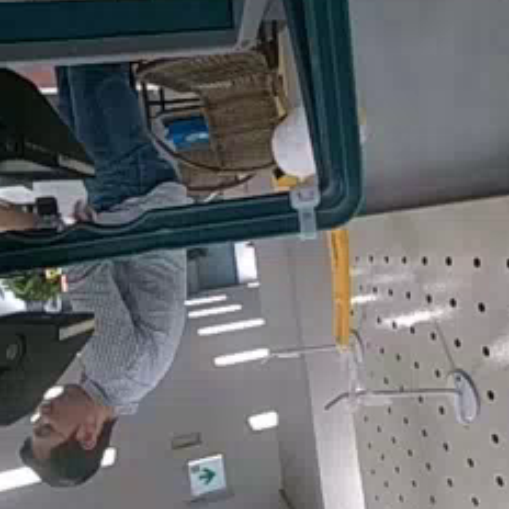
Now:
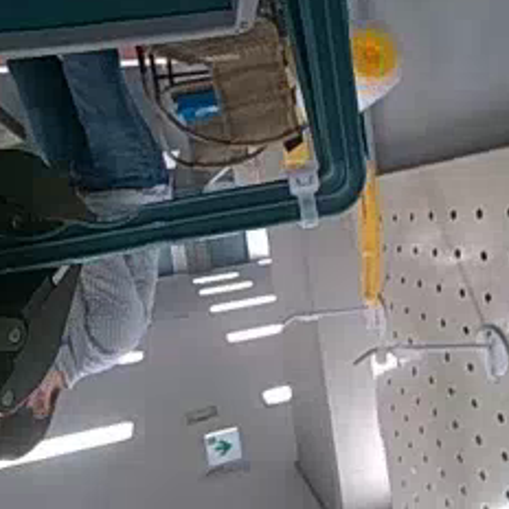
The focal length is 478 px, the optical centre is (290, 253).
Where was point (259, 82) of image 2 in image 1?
[249, 110]
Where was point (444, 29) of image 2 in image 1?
[417, 81]
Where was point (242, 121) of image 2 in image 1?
[231, 149]
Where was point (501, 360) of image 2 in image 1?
[470, 406]
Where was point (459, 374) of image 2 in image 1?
[431, 416]
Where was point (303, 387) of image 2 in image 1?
[290, 412]
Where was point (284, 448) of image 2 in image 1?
[269, 477]
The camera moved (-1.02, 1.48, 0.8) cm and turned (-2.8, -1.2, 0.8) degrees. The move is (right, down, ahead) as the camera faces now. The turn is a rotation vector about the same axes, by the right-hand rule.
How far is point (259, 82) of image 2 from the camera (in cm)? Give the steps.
Same point in image 1: (249, 110)
Lens distortion: small
Corrected for the turn = (249, 110) rotated by (2.8, 1.2, -0.8) degrees = (256, 85)
Parallax in x = 256 - 259 = -3 px, too small to triangulate
Estimated depth: about 188.4 cm
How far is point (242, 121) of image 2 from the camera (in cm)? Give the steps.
Same point in image 1: (231, 149)
Lens distortion: small
Corrected for the turn = (231, 149) rotated by (2.8, 1.2, -0.8) degrees = (239, 125)
Parallax in y = 125 - 121 = 4 px, too small to triangulate
Estimated depth: about 194.2 cm
